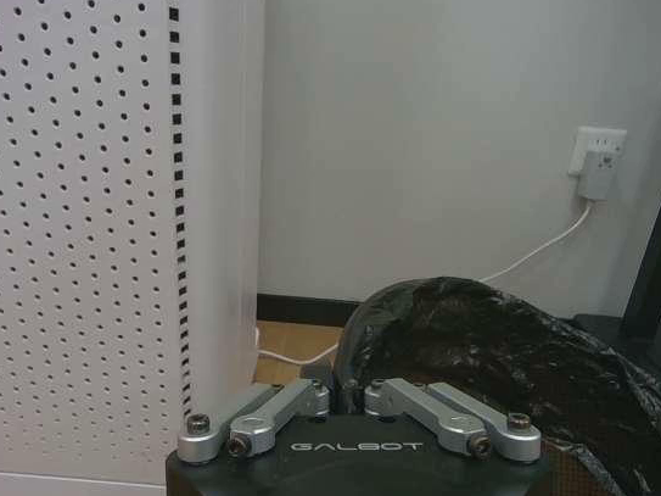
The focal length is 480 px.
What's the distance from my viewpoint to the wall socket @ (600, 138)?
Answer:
Roughly 842 millimetres from the viewpoint.
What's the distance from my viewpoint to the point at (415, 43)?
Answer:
Roughly 805 millimetres from the viewpoint.
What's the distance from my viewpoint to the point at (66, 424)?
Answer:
Roughly 427 millimetres from the viewpoint.
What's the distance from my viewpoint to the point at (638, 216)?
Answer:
Roughly 893 millimetres from the viewpoint.
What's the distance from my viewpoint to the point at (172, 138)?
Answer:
Roughly 345 millimetres from the viewpoint.
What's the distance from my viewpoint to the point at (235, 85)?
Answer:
Roughly 415 millimetres from the viewpoint.
